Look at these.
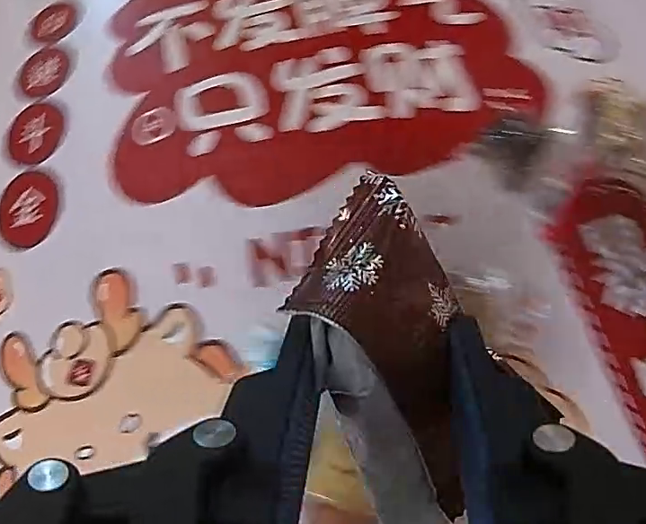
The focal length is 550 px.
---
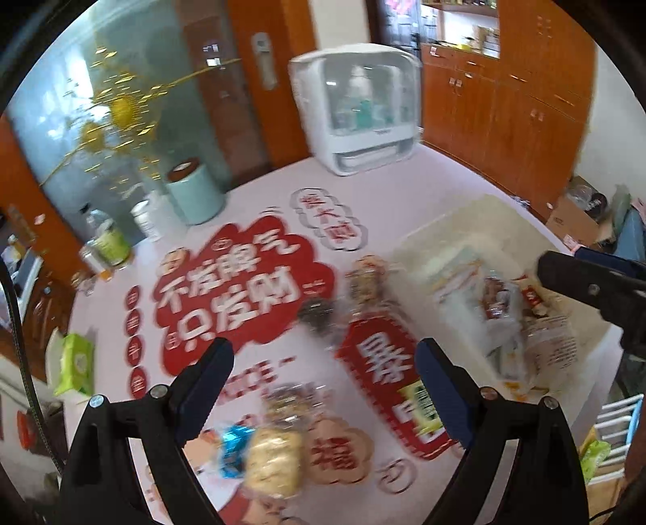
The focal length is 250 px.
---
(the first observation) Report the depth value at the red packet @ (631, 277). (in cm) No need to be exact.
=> 30
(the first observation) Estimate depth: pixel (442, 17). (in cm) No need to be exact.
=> 40
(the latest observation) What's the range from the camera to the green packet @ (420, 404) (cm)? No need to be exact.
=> 23
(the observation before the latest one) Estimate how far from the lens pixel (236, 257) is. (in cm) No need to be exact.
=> 31
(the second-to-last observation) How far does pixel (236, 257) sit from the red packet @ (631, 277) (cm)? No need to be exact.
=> 23
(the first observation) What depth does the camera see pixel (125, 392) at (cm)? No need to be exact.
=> 28
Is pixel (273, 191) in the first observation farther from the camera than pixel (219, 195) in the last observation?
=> No.
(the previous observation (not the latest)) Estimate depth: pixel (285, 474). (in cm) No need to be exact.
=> 8
